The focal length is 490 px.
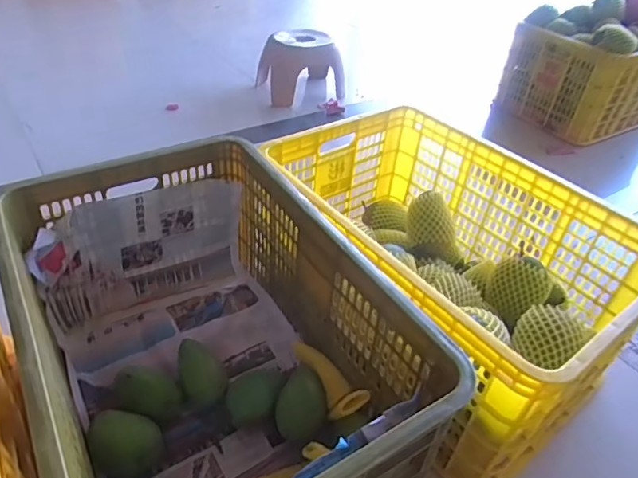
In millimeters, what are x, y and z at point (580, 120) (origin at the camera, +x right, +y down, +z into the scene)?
(791, -360, 1491)

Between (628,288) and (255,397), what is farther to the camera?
(628,288)

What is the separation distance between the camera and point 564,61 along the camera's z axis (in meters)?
1.450

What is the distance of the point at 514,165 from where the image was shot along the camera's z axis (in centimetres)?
88.1

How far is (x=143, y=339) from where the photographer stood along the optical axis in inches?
33.48

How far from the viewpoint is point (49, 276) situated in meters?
0.797

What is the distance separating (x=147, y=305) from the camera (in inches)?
36.76

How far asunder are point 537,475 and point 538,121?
1169 millimetres

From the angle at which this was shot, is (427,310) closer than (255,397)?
Yes

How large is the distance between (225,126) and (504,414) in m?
1.256

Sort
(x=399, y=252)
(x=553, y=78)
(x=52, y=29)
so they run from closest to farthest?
(x=399, y=252) < (x=553, y=78) < (x=52, y=29)

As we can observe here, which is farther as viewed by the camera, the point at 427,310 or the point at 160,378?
the point at 160,378

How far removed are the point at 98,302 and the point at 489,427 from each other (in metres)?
0.677

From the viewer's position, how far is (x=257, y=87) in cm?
170.4

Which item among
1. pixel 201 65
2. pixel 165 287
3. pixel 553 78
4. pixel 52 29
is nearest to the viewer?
pixel 165 287

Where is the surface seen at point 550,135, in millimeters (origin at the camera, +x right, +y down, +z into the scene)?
(711, -321, 1510)

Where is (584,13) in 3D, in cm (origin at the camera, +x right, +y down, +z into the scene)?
(83.3, -71.0, 153.4)

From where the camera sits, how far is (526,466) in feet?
2.468

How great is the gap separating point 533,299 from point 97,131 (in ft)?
4.094

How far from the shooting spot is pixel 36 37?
2173mm

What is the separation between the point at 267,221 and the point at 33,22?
221.9 centimetres

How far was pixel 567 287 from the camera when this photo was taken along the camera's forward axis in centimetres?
88.9

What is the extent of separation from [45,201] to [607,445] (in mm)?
968
